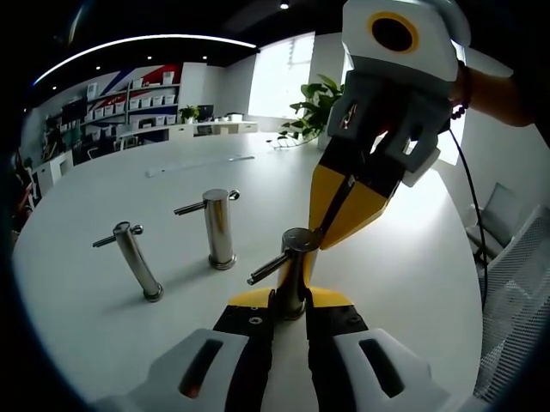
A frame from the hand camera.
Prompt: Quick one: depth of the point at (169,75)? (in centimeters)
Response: 302.4 cm.

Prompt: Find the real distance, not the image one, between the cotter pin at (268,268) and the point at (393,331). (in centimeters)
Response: 11.6 cm.

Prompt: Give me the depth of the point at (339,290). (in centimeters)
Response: 13.8 cm.

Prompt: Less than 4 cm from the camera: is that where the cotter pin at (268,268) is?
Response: No.

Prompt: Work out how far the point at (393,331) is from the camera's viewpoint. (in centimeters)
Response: 9.9 cm.

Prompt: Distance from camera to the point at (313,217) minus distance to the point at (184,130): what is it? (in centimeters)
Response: -211.8 cm.

